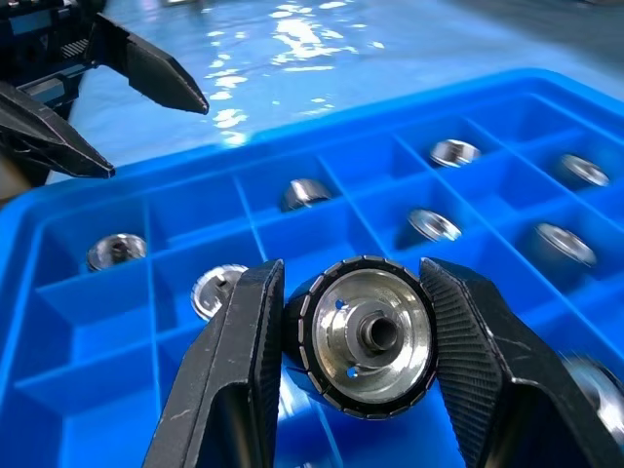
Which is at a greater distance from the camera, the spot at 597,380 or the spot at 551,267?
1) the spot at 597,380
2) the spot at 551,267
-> 2
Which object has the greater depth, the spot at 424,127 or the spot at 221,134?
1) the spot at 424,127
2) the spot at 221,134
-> 2
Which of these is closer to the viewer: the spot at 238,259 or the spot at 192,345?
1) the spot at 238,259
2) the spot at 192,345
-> 2
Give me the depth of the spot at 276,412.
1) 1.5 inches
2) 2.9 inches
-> 2
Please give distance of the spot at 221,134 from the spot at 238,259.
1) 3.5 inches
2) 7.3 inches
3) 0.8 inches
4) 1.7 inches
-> 2
